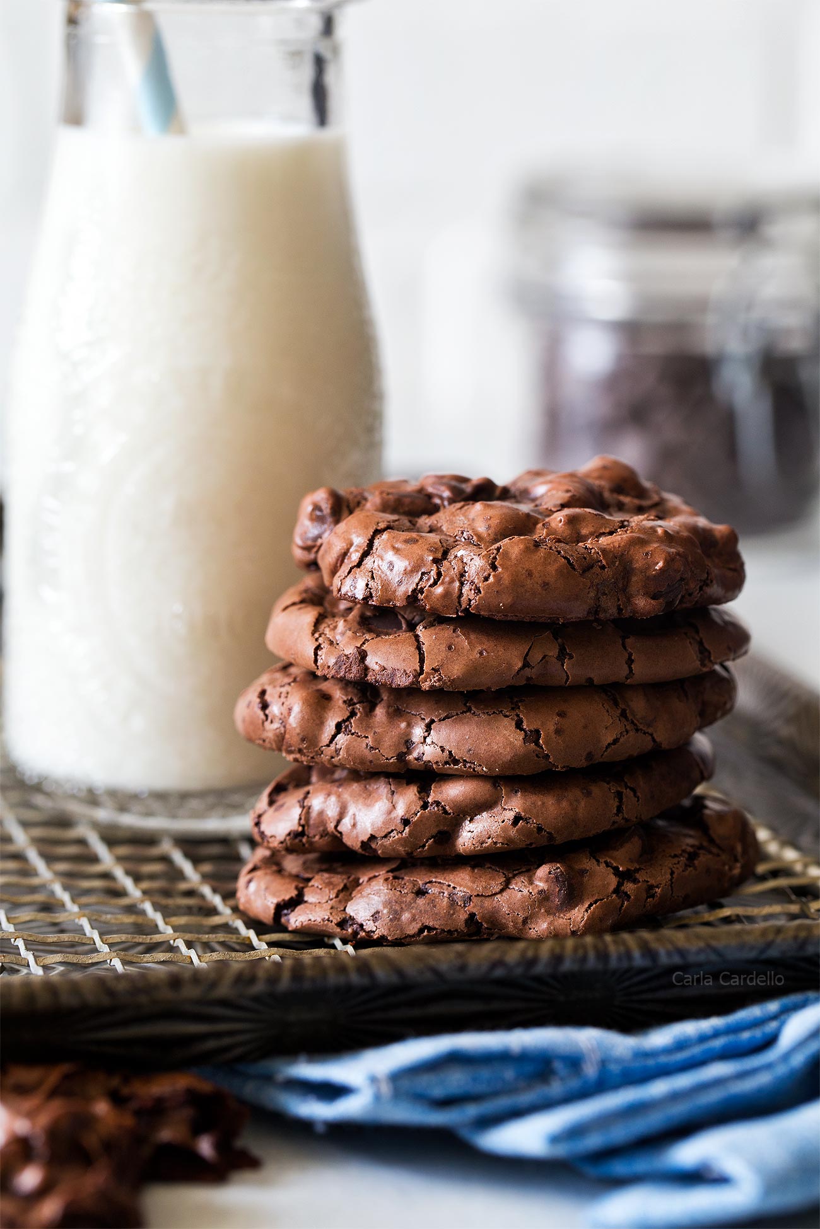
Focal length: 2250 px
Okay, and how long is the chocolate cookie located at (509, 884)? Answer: It's 83 millimeters long.
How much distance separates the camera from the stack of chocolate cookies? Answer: I'd estimate 349 millimeters.
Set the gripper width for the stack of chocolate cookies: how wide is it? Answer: About 84 millimeters across.
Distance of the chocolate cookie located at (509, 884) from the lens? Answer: Its depth is about 354 millimeters.
